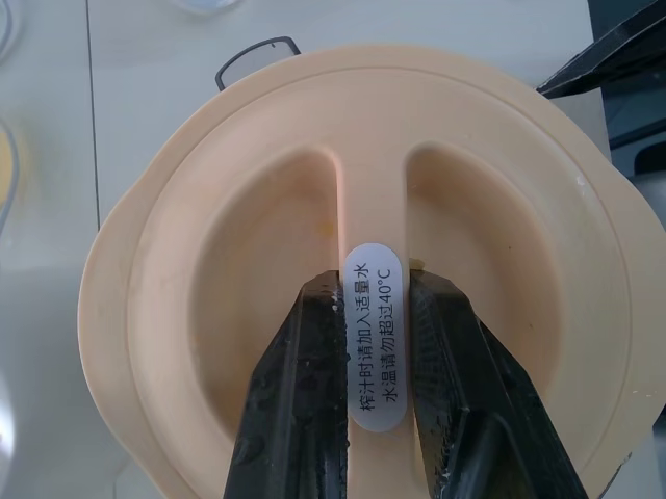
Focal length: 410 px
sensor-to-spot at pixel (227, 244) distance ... 10.5 cm.
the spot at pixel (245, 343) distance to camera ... 11.1 cm.
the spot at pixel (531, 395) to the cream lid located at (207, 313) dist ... 7.3 cm.
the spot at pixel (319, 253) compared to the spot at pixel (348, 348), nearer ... The spot at pixel (348, 348).
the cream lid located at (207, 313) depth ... 10.1 cm.
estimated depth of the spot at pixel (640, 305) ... 9.5 cm.
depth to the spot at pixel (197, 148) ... 10.1 cm.
